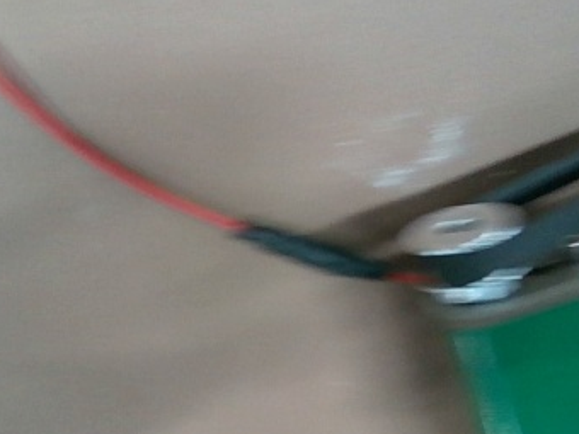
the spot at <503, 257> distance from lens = 18.6 centimetres
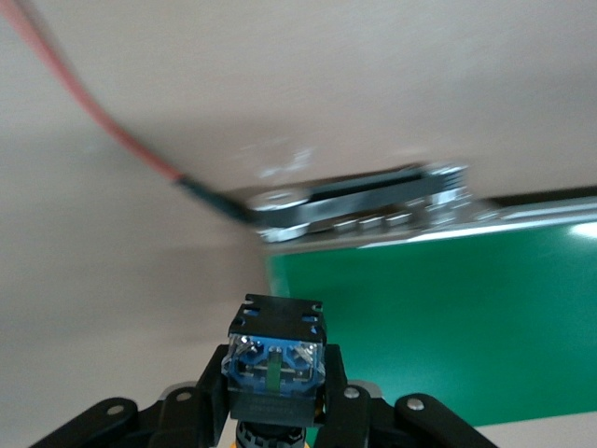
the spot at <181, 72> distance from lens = 21.5 centimetres
